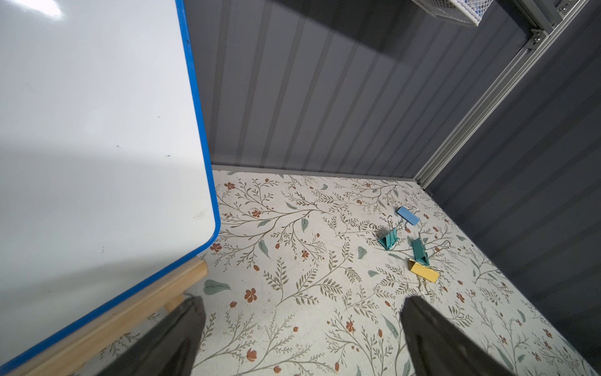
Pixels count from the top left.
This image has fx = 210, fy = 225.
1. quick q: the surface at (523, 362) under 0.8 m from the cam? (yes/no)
yes
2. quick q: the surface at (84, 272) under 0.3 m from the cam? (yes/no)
yes
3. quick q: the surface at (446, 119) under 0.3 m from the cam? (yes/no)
no
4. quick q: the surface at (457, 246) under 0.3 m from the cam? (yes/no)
no
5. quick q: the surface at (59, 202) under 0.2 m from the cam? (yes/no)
yes
